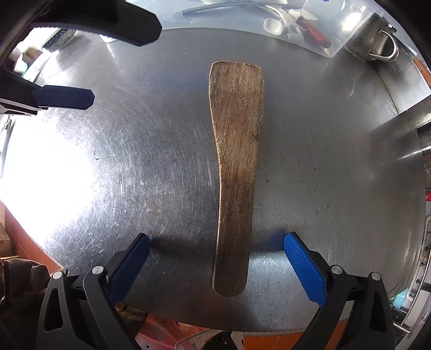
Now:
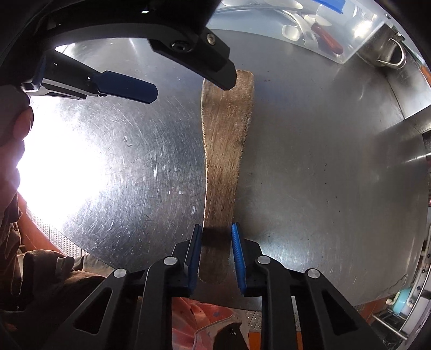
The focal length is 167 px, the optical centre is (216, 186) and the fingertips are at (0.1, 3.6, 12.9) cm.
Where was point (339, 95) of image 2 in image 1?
[329, 91]
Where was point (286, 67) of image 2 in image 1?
[269, 63]
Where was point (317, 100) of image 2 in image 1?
[307, 97]
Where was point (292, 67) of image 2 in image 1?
[276, 63]
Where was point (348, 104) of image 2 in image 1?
[340, 100]
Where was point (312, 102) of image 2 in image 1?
[303, 99]
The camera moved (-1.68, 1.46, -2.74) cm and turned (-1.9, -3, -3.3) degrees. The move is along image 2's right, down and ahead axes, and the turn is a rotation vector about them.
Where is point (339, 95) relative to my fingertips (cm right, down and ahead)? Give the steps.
Same point in image 1: (329, 91)
Lens distortion: too large to triangulate
Depth ≈ 16.8 cm
Right of the camera ≈ 18.0 cm
Down from the camera ≈ -13.4 cm
From the fingertips = (right, down, depth) - fingertips = (18.0, -13.4, 16.8) - (0.1, 3.6, 12.9) = (17.9, -17.0, 3.9) cm
Between the fingers? no
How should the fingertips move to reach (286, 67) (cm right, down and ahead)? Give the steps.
Same point in image 1: (269, 63)
Lens distortion: too large to triangulate
Depth ≈ 17.5 cm
Right of the camera ≈ 9.8 cm
Down from the camera ≈ -16.9 cm
From the fingertips = (right, down, depth) - fingertips = (9.8, -16.9, 17.5) - (0.1, 3.6, 12.9) = (9.7, -20.5, 4.6) cm
Between the fingers? no
